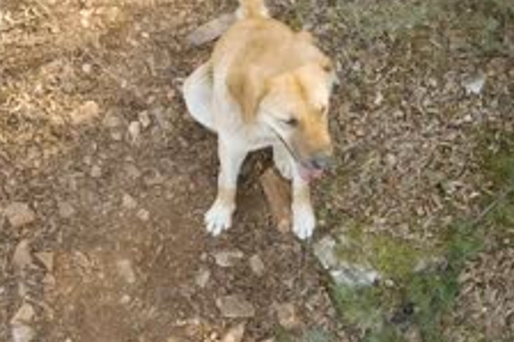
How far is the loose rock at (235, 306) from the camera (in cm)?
436.7
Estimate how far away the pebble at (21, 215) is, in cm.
464.1
